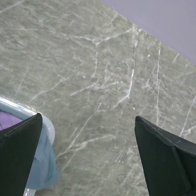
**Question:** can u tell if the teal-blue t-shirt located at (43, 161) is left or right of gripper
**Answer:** left

